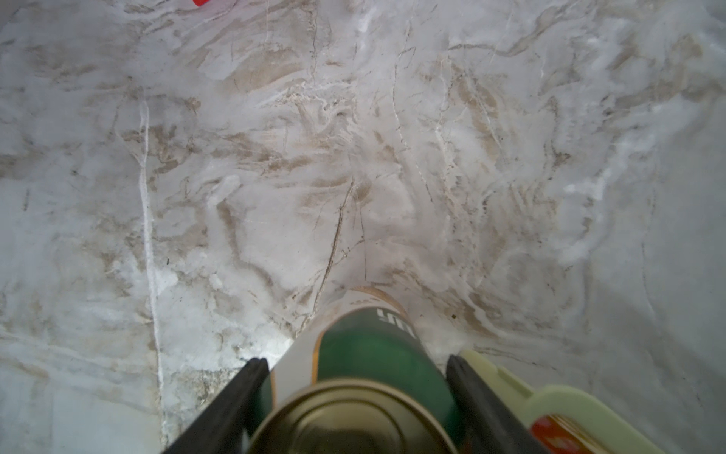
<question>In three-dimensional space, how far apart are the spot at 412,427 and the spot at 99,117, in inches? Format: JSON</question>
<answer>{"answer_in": 11.5}</answer>
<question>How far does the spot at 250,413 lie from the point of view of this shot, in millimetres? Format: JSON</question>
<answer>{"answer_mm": 78}</answer>
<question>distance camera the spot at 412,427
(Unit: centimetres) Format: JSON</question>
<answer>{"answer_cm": 6.2}</answer>
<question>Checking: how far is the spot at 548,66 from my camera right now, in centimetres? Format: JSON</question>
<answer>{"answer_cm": 18.6}</answer>
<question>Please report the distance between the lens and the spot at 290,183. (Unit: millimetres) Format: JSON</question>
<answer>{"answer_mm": 188}</answer>
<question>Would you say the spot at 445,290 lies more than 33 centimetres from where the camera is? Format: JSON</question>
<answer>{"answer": false}</answer>
